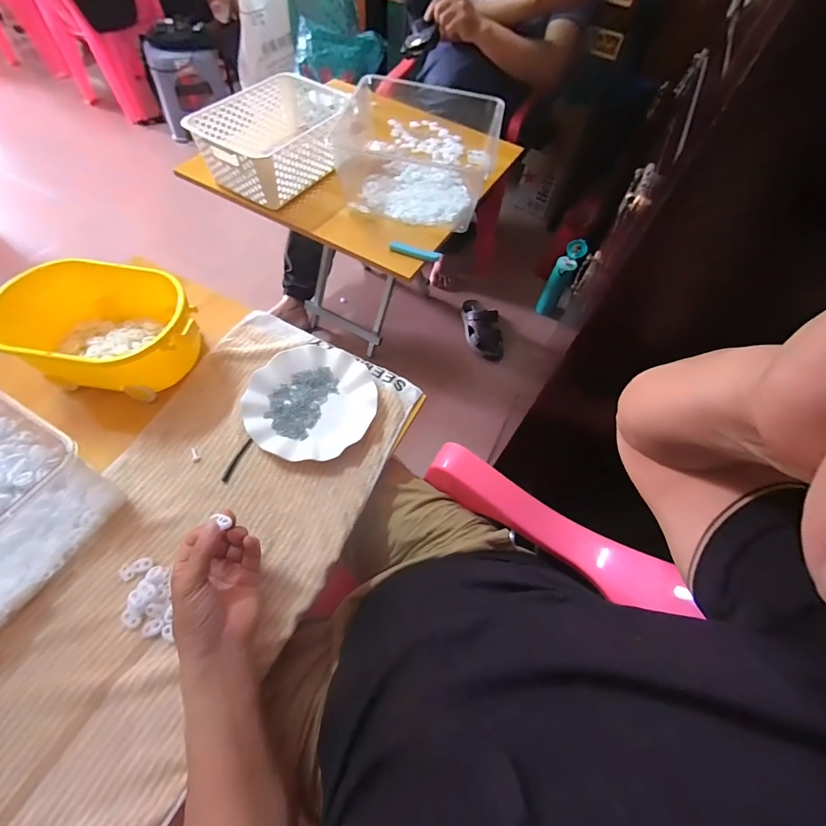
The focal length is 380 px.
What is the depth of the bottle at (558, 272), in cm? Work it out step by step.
Endpoints: (582, 239), (540, 315)
Real span ≈ 30.1 cm
Span in pixels = √((582 - 540)² + (315 - 239)²) = 87 px
Distance from the camera = focal length × real span / span in pixels = 380 × 30.1 / 87 = 131.5 cm
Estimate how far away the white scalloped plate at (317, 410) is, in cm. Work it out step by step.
Endpoints: (240, 402), (377, 402)
Real span ≈ 19.9 cm
Span in pixels = 377 - 240 = 137 px
Distance from the camera = focal length × real span / span in pixels = 380 × 19.9 / 137 = 55.2 cm
